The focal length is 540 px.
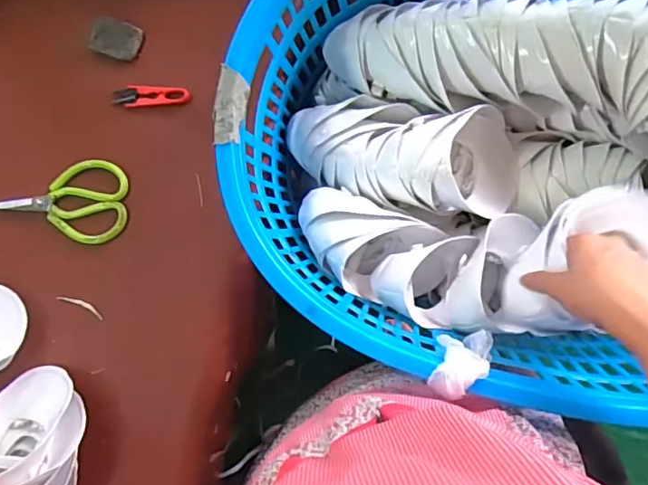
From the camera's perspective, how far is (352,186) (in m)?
0.625

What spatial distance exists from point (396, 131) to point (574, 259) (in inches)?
9.03

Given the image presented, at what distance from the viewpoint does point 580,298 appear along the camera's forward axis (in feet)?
1.558

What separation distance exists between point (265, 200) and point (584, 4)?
39.6 cm

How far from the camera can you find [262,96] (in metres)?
0.586

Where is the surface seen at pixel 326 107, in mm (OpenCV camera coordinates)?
(3, -163, 644)

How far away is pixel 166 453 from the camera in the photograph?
0.633 metres

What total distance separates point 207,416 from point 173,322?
118 mm

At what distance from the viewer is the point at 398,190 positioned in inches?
23.94

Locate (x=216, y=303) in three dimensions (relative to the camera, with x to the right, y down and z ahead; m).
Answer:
(-0.131, 0.074, 0.643)

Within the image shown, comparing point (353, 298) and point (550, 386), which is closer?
point (550, 386)

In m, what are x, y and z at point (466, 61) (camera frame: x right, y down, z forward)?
(0.155, -0.198, 0.595)

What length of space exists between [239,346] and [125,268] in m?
0.168

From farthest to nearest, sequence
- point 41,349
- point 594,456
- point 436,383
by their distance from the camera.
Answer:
point 41,349 > point 594,456 > point 436,383

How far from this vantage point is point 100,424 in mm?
641

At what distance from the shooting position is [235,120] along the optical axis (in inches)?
20.74

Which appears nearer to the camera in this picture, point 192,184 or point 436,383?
point 436,383

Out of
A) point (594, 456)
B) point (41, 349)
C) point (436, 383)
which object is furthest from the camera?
point (41, 349)

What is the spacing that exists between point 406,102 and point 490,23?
4.78 inches

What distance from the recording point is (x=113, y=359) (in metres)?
0.635

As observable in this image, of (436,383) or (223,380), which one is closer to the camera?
(436,383)

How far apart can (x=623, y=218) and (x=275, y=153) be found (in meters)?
0.385

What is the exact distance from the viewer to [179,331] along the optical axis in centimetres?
64.2
